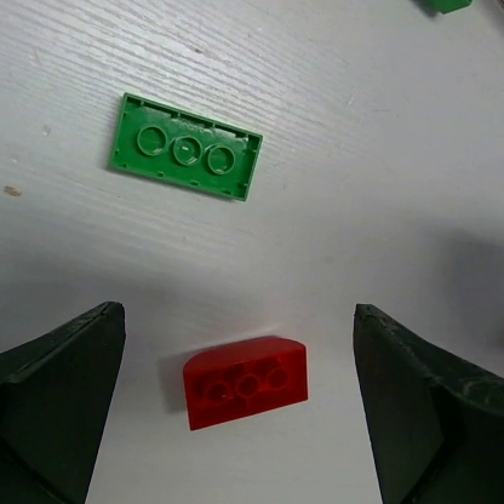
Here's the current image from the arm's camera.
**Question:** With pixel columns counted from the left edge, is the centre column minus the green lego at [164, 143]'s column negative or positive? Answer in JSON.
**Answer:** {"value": "positive"}

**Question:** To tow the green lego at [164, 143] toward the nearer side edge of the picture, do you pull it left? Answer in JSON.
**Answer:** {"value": "yes"}

